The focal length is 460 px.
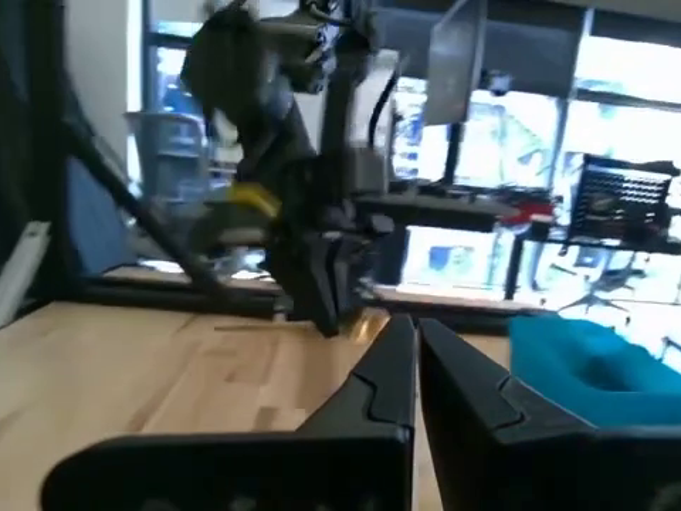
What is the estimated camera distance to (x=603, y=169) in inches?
80.72

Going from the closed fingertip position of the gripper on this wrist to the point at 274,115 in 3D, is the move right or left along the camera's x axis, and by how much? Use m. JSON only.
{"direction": "left", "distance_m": 0.070}

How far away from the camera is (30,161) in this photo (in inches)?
24.14

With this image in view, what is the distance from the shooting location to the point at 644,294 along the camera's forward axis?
10.494ft

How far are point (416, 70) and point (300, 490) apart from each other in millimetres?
3456

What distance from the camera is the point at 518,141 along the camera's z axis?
131.62 inches

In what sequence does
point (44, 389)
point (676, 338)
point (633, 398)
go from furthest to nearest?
point (676, 338)
point (44, 389)
point (633, 398)

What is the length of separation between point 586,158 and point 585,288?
160.4cm

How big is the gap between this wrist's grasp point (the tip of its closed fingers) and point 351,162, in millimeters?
260

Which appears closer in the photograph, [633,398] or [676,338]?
[633,398]

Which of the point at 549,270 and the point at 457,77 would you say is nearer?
the point at 457,77

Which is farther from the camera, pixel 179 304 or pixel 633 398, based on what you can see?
pixel 179 304

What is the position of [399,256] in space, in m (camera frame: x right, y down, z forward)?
(0.466, 0.004, 3.554)

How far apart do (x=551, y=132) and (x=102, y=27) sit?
3.200 metres

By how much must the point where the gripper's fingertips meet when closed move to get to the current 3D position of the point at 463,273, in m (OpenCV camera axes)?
(0.948, 0.120, 3.431)

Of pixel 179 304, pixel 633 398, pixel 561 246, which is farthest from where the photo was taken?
pixel 561 246

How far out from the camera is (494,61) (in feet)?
10.817

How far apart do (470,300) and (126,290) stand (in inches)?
21.07

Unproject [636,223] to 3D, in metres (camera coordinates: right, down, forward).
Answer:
(1.444, -0.157, 2.109)

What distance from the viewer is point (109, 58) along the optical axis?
10.496 ft

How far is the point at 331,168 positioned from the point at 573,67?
142.53 inches

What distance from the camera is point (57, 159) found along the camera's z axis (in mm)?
610

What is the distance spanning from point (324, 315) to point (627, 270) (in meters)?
3.508

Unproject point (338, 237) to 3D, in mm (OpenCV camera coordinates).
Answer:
(-1, -15, 395)

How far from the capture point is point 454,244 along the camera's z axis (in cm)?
351.6

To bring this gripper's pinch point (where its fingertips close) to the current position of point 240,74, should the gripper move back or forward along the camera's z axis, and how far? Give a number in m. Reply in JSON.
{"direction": "forward", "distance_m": 0.211}

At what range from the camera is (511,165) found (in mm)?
3378
